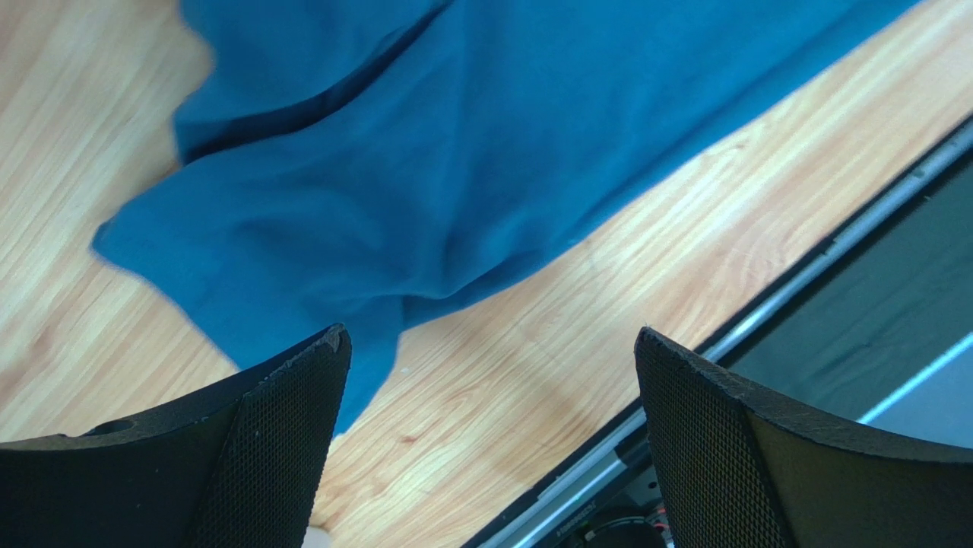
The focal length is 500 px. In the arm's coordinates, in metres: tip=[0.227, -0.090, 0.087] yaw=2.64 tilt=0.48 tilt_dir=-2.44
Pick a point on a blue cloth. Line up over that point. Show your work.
Blue cloth: at (420, 138)
Where the gripper would land: (460, 250)
Gap right in the image ≈ -0.015 m
Gap up in the image ≈ 0.049 m
Image right, in the arm's axes = (cos(yaw), sin(yaw)) = (cos(2.64), sin(2.64)) = (-0.877, 0.481)
Image up, in the arm's axes = (-sin(yaw), cos(yaw)) = (-0.481, -0.877)
Move = gap right × image right + gap up × image up = -0.015 × (-0.877, 0.481) + 0.049 × (-0.481, -0.877) = (-0.010, -0.050) m
Target = tip + move = (0.227, -0.090) + (-0.010, -0.050) = (0.217, -0.140) m
Distance to move = √((-0.010)² + (-0.050)²) = 0.051 m
Lined up to begin with (within 0.02 m)? 0.051 ≥ 0.02, so no
